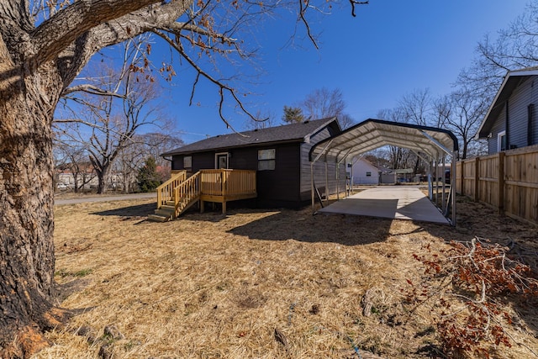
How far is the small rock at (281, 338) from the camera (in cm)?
193.7
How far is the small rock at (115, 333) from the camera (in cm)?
200.4
